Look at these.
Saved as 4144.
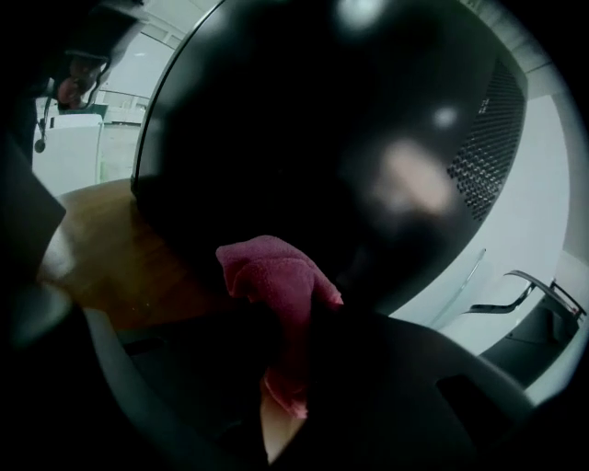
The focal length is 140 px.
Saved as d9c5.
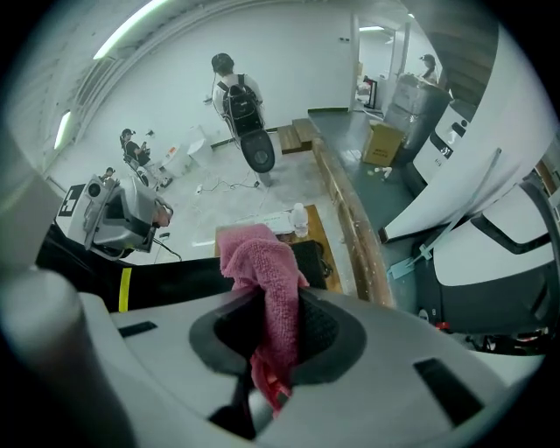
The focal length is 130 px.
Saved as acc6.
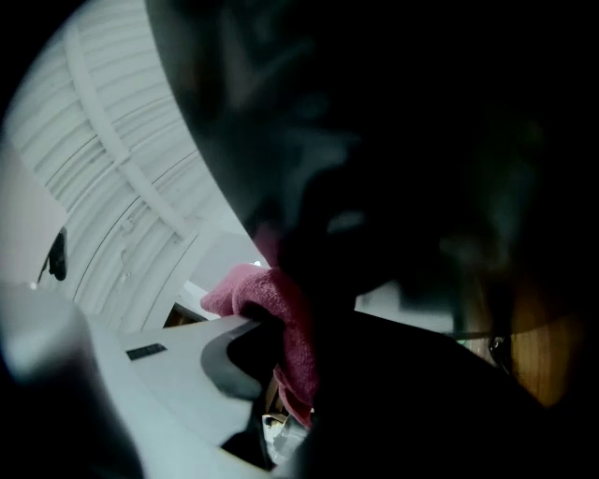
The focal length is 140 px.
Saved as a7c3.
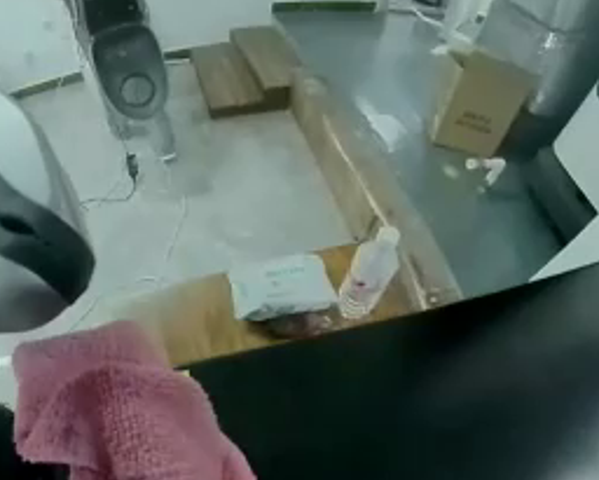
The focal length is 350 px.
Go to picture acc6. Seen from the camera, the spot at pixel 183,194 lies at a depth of one thousand three hundred seventy-three millimetres.
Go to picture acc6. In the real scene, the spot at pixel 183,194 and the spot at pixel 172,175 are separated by two hundred sixty-three millimetres, point to point.
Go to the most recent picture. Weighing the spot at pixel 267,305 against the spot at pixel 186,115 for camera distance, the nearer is the spot at pixel 267,305.
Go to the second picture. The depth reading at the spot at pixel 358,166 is one thousand four hundred twenty-three millimetres.
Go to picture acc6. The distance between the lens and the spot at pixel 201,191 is one thousand five hundred eighty-four millimetres.
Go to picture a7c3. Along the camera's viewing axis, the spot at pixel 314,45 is two thousand five hundred eighty-seven millimetres out.
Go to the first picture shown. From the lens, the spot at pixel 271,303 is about eighty-eight millimetres away.
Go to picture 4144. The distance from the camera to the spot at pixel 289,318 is eighty-six millimetres.
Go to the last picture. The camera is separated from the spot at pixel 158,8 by two thousand four hundred seventy-four millimetres.
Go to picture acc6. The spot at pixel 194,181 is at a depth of one thousand four hundred sixty-five millimetres.
